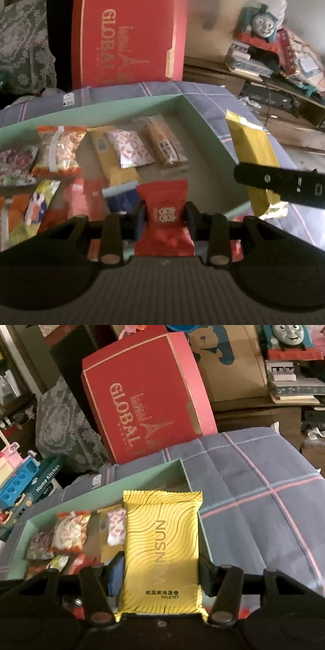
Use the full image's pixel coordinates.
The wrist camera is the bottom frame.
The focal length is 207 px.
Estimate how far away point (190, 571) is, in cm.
12.7
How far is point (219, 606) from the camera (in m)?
0.06
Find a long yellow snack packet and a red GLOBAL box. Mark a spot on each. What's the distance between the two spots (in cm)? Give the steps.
Long yellow snack packet: pixel (161, 543), depth ≈ 13.8 cm
Red GLOBAL box: pixel (147, 399), depth ≈ 51.0 cm
Offset in the image plane ≈ 32.0 cm
Depth offset = 51.0 - 13.8 = 37.2 cm
Distance = √(offset in the image plane² + depth offset²) = √(32.0² + 37.2²) = 49.1 cm
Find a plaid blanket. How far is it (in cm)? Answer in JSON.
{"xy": [278, 501], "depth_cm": 28.5}
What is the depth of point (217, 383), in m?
0.53
